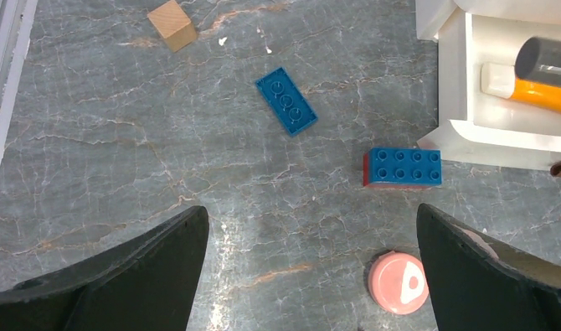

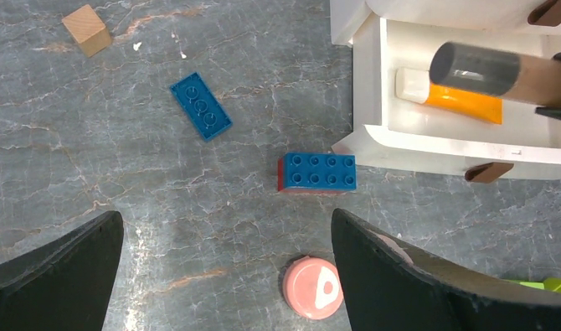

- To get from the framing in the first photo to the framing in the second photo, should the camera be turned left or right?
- right
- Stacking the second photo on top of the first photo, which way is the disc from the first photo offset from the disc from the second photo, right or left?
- right
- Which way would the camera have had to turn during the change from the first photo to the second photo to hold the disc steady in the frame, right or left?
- left
